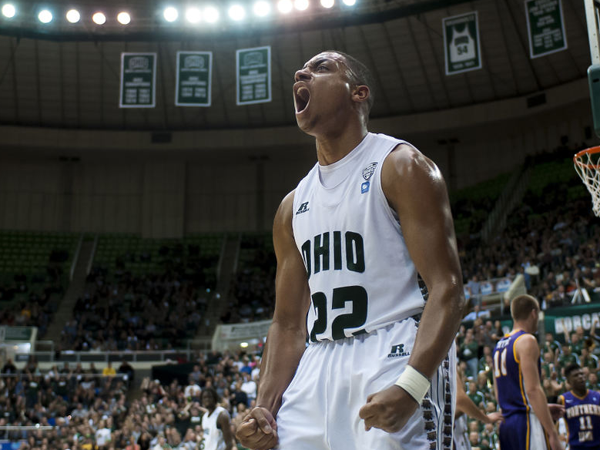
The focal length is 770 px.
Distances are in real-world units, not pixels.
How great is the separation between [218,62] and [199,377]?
12249 mm

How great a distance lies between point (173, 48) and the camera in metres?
27.9

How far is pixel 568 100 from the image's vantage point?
2743cm

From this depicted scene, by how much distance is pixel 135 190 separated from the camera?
111 feet

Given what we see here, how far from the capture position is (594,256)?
64.6ft

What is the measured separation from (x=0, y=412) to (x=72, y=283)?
1057 centimetres

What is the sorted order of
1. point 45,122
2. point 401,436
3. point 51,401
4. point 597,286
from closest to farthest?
point 401,436 < point 597,286 < point 51,401 < point 45,122

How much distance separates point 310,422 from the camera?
8.72 ft

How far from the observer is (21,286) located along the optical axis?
30.8 m

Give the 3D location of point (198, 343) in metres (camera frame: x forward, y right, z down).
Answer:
(25.77, -3.43, 3.99)

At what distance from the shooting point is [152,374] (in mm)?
23438

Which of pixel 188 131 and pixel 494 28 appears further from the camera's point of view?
pixel 188 131

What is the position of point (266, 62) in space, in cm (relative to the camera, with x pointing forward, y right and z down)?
(2030, -87, -427)

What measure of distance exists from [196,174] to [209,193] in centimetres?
103

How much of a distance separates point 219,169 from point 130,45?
308 inches

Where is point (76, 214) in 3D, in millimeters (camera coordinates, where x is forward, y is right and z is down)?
(33806, -9869, -458)

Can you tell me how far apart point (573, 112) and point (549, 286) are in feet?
39.4

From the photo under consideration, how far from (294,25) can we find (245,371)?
11.2m

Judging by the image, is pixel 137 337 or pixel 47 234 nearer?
pixel 137 337

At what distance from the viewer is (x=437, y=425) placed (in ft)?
8.39

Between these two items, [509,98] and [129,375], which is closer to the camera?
[129,375]

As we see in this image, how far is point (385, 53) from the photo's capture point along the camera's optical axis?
91.0ft

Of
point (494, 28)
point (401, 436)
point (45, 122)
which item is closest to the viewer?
point (401, 436)
